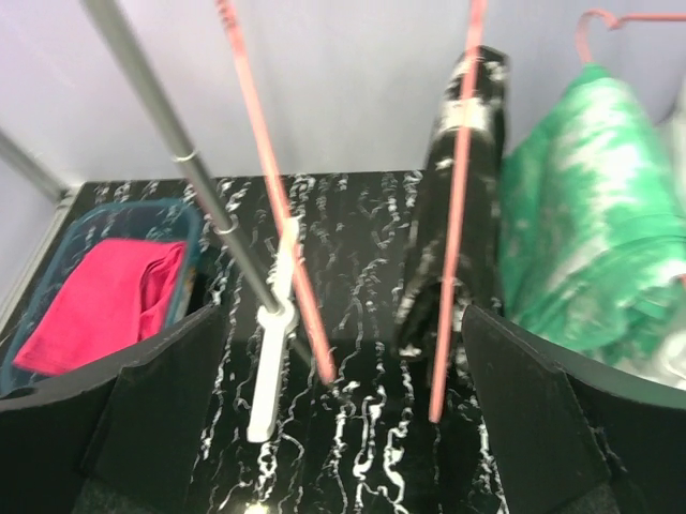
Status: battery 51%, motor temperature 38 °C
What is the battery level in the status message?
51%
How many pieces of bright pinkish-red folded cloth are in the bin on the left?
There is one.
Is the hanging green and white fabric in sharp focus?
No, it looks rather blurry.
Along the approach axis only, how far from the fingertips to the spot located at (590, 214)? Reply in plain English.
Approximately 15.2 cm.
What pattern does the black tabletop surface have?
White marble-like veins
